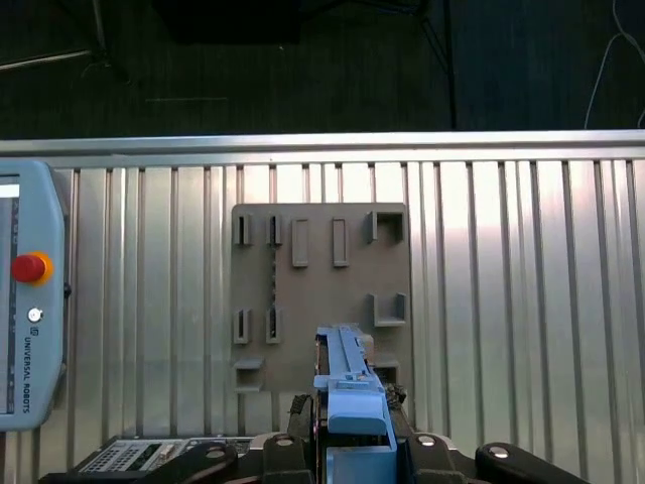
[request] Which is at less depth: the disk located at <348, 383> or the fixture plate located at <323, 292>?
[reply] disk
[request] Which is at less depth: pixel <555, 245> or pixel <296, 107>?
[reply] pixel <555, 245>
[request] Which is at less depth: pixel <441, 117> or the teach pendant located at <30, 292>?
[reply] teach pendant located at <30, 292>
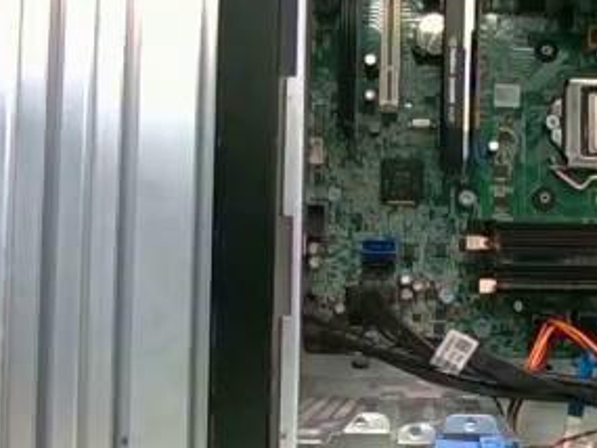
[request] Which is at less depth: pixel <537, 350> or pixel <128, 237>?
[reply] pixel <537, 350>
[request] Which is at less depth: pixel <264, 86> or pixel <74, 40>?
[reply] pixel <264, 86>
